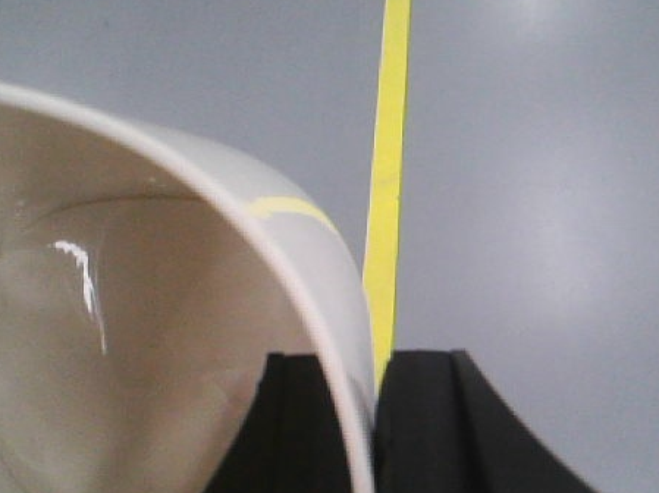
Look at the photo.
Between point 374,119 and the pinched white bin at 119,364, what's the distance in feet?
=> about 4 feet
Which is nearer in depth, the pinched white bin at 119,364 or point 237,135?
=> the pinched white bin at 119,364
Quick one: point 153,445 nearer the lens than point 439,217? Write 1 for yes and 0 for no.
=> 1
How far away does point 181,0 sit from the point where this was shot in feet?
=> about 5 feet
